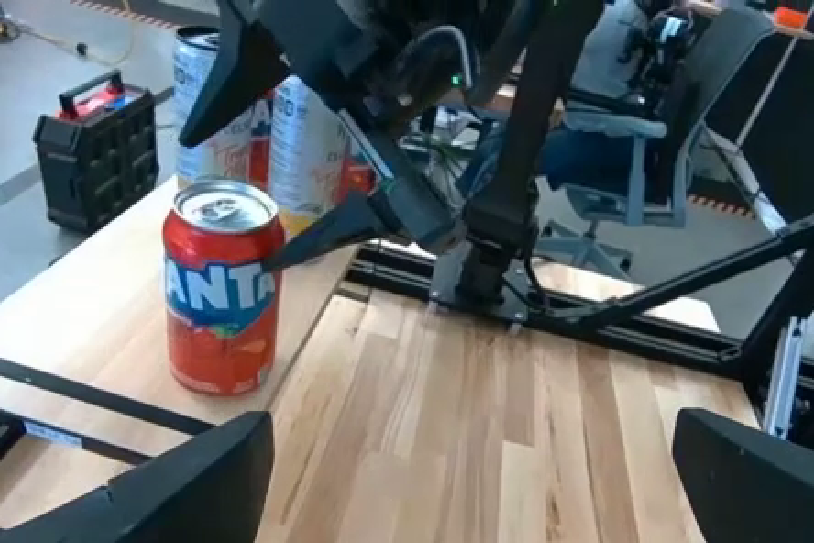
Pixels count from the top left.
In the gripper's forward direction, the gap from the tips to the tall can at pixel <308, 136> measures 360 mm.
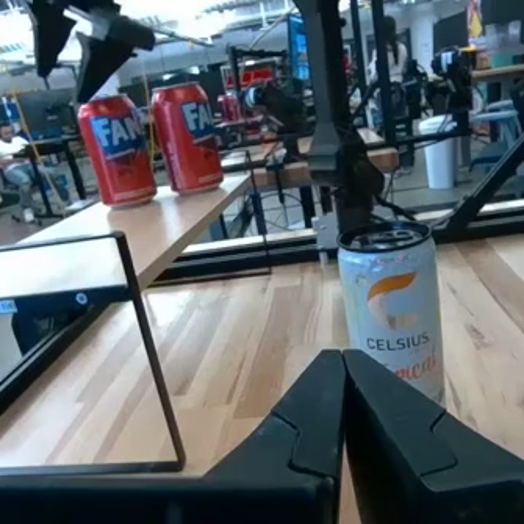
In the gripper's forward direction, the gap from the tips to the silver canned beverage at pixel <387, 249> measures 172 mm.
